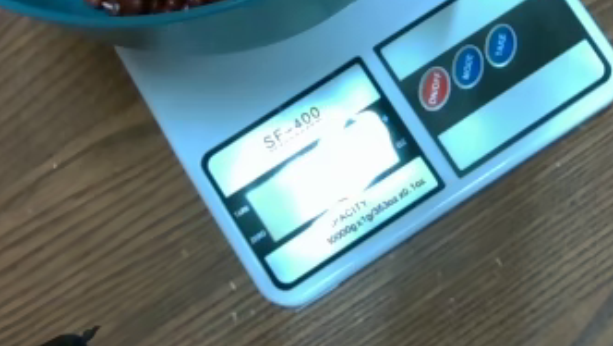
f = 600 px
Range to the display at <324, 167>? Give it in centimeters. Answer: 21.2 cm
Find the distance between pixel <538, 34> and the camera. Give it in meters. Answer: 0.205 m
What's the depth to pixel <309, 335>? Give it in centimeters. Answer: 22.0 cm
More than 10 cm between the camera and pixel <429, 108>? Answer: yes
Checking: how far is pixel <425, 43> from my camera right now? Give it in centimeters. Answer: 21.1 cm
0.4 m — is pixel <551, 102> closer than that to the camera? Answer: yes
